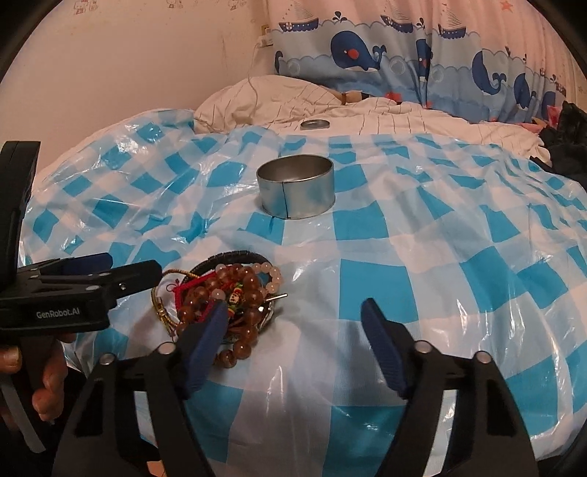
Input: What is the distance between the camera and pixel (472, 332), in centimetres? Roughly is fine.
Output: 11 centimetres
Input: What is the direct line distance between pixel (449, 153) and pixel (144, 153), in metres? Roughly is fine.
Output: 0.69 metres
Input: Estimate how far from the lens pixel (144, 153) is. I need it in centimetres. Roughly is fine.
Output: 39 centimetres
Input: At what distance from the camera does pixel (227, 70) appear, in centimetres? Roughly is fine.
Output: 102 centimetres
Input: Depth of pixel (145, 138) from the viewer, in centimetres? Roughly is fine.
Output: 40 centimetres
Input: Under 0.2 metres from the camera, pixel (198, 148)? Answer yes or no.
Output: no
